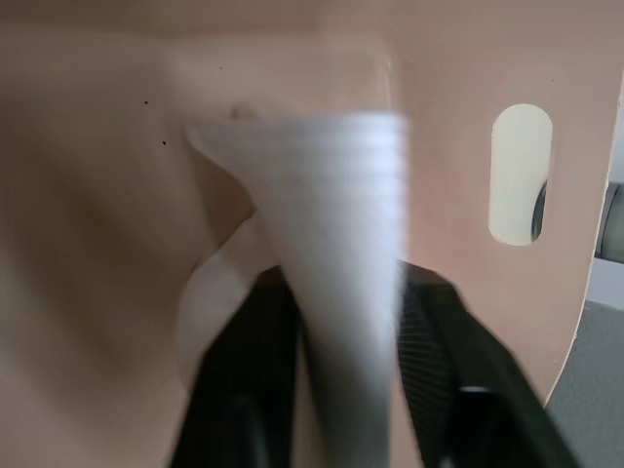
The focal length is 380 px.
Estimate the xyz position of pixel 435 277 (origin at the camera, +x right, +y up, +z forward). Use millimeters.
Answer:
(22, -8, 68)

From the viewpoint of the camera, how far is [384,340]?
66 millimetres

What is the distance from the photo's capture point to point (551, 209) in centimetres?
18.1

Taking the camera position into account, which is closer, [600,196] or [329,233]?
[329,233]

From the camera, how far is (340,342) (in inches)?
2.60

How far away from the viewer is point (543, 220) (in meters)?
0.186

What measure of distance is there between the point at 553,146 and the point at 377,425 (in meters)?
0.157

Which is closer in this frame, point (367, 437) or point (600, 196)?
point (367, 437)

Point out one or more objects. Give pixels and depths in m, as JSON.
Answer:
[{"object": "white sock", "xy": [331, 244], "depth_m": 0.065}]

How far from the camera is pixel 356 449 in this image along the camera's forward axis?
0.244ft

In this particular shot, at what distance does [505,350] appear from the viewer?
64 mm

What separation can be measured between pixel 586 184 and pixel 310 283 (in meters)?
0.163

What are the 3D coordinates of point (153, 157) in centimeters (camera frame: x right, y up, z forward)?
(-4.4, 2.1, 10.7)

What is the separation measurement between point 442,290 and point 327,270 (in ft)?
0.066

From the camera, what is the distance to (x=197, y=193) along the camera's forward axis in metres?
0.115

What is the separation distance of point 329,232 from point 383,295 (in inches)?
0.57

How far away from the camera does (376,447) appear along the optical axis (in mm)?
74
